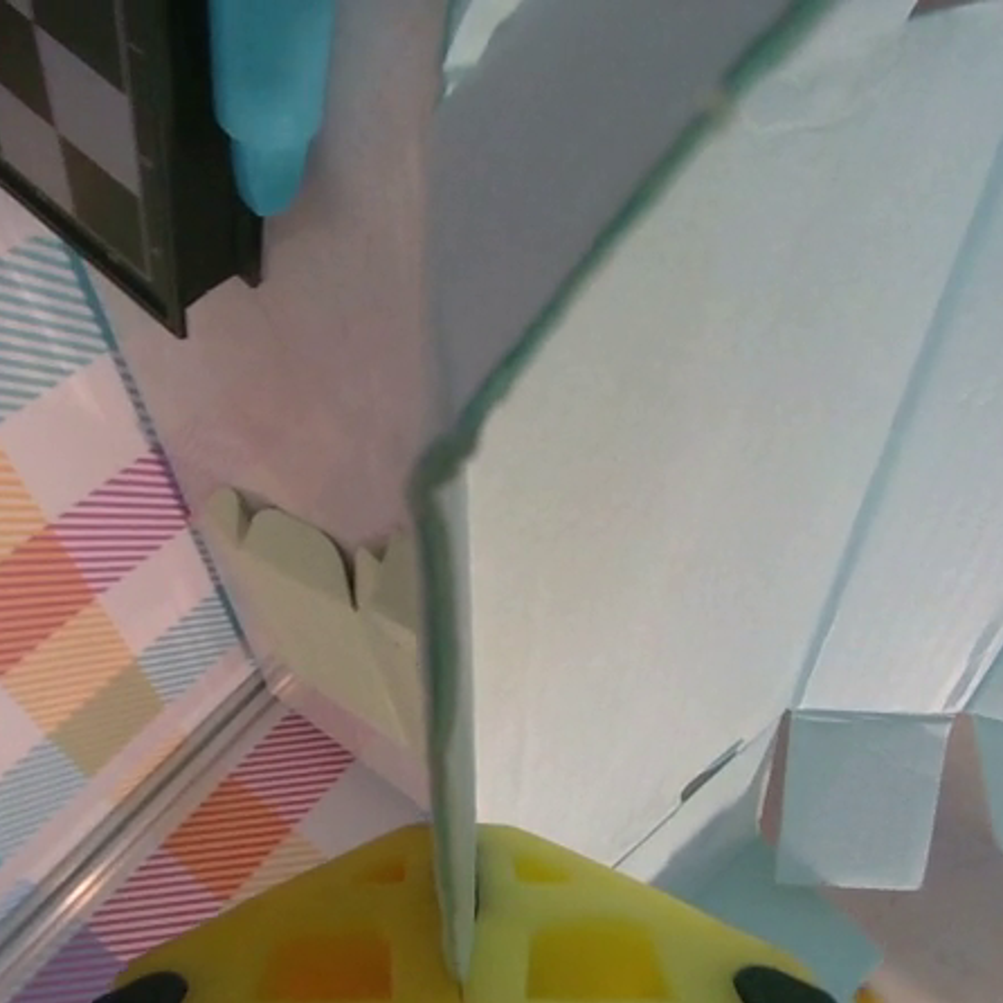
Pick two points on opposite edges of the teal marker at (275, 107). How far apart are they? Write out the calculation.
Actual size ≈ 3.0 cm
Opposite edges: (217, 107), (322, 107)
Size in the image = 322 − 217 = 105 px
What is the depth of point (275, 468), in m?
0.479
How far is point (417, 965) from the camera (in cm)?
6.6
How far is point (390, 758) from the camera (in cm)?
71.7
